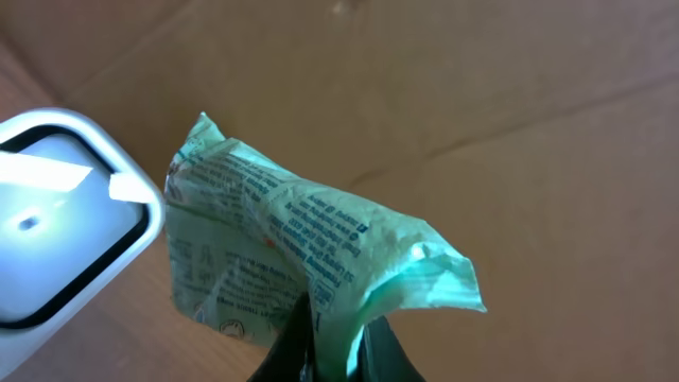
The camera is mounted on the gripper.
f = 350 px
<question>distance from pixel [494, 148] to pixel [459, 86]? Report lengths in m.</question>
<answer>about 0.043 meters</answer>
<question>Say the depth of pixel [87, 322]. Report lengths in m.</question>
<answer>about 0.231 meters</answer>
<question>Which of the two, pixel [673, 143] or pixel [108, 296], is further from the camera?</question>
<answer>pixel [108, 296]</answer>
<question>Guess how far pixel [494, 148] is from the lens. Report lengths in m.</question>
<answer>about 0.202 meters</answer>
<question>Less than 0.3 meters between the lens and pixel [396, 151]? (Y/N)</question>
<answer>Y</answer>
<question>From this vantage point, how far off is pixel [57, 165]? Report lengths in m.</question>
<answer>about 0.168 meters</answer>
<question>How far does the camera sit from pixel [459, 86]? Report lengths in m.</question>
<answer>about 0.190 meters</answer>
